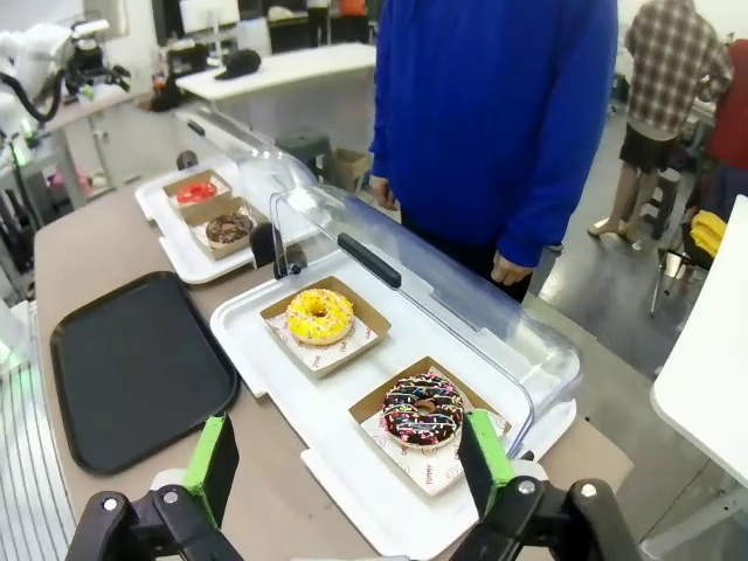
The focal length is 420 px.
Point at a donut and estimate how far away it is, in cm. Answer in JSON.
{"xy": [320, 314], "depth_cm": 60.3}
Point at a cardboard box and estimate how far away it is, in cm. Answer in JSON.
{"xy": [318, 359], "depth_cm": 55.6}
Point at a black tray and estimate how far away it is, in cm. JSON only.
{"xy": [144, 373], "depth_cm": 54.2}
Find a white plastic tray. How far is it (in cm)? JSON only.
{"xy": [409, 523], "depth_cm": 39.7}
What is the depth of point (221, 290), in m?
0.68
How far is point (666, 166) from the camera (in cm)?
166.2
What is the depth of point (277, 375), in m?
0.54
